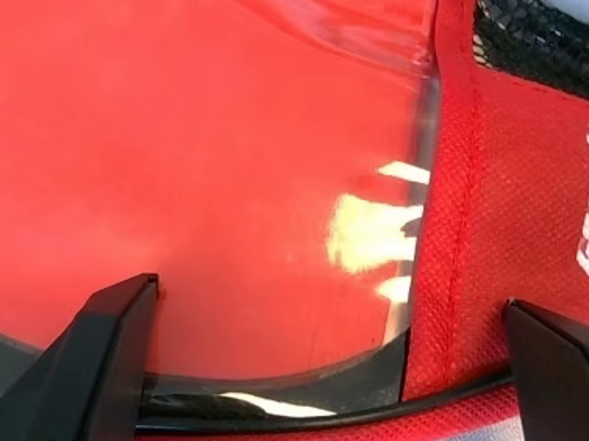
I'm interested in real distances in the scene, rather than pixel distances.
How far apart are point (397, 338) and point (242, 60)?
0.075m

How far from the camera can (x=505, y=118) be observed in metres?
0.147

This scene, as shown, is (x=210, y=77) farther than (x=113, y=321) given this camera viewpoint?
Yes

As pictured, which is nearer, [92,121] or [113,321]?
[113,321]

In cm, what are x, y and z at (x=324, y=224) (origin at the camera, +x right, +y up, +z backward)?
(0.6, -0.1, -13.5)

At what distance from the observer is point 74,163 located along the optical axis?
0.439 feet

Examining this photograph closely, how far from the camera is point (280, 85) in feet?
0.492

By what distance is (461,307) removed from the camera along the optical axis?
127 mm

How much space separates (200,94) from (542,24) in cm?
10.1

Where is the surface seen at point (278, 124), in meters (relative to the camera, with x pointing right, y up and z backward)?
(-0.004, 0.022, -0.145)

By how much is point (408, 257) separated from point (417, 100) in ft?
0.134

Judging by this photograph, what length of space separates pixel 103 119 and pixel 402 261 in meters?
0.073

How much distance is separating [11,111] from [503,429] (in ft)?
0.434

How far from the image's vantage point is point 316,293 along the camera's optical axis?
129mm

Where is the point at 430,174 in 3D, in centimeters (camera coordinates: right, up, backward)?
(3.0, 1.0, -14.0)

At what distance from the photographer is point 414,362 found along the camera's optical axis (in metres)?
0.123

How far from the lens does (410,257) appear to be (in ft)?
0.437

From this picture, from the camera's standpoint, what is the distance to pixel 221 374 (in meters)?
0.119

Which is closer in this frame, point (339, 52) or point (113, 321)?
point (113, 321)

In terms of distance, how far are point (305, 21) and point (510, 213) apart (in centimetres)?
7.0

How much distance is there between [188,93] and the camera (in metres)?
0.146
